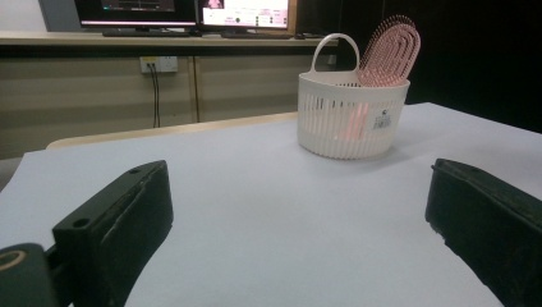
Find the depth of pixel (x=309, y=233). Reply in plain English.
The estimated depth of pixel (x=309, y=233) from the camera is 245 millimetres.
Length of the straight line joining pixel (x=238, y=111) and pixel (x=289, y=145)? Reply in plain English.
The real-world distance between pixel (x=238, y=111) and pixel (x=289, y=145) is approximately 1301 millimetres.
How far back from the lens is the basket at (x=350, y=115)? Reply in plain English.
The distance from the camera to the basket at (x=350, y=115) is 346 millimetres.
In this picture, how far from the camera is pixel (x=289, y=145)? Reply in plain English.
Pixel (x=289, y=145) is at a depth of 413 millimetres.
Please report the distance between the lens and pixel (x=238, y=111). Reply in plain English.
The camera sees pixel (x=238, y=111) at a depth of 1671 millimetres.
